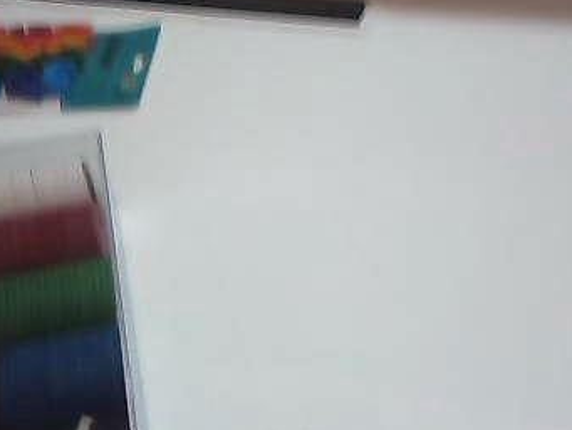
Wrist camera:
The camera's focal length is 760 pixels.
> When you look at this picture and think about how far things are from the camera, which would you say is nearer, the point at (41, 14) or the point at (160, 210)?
point at (160, 210)
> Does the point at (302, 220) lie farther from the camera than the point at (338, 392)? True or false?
true
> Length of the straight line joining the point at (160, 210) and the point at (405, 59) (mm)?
224
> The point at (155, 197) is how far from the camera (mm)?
402
